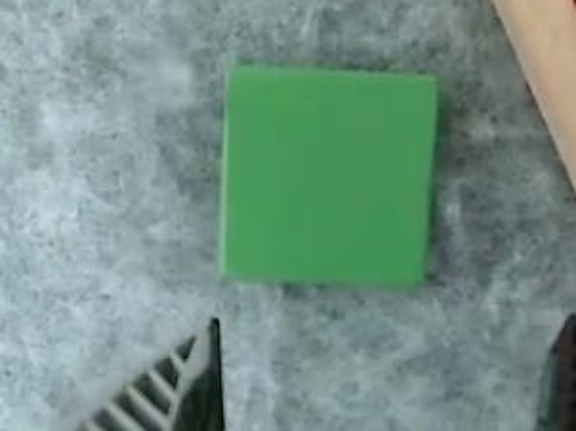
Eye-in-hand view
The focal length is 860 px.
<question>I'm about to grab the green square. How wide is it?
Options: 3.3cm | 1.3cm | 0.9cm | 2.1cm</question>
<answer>3.3cm</answer>
